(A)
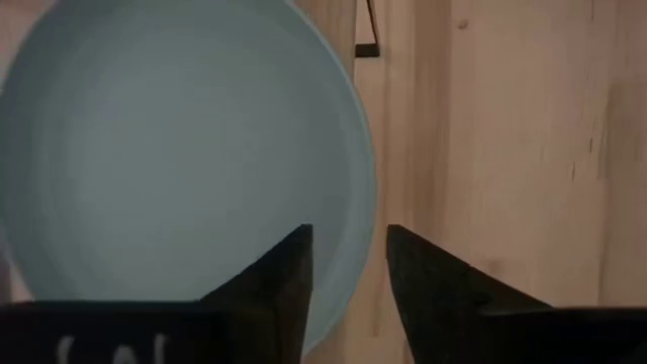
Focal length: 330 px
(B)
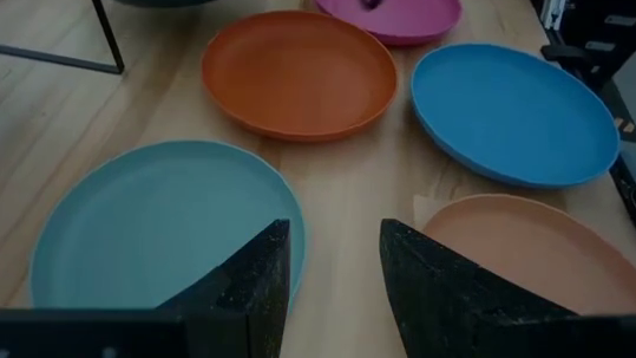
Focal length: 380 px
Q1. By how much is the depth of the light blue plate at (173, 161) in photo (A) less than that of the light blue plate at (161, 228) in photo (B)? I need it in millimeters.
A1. 141 mm.

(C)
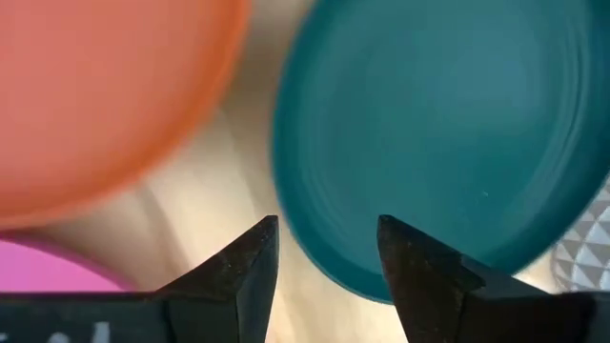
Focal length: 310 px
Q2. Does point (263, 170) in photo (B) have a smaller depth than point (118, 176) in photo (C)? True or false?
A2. False.

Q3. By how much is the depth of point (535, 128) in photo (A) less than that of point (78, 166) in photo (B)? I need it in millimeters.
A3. 74 mm.

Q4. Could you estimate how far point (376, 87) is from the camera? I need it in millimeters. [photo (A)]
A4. Roughly 272 mm.

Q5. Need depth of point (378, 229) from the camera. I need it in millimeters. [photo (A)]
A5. Roughly 281 mm.

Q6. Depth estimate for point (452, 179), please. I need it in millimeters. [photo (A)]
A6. Roughly 265 mm.

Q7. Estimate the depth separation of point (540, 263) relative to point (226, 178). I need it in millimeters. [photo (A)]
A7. Roughly 106 mm.

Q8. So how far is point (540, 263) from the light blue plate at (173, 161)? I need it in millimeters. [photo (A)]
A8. Roughly 270 mm.

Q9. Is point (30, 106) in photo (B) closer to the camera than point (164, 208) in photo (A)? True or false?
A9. False.

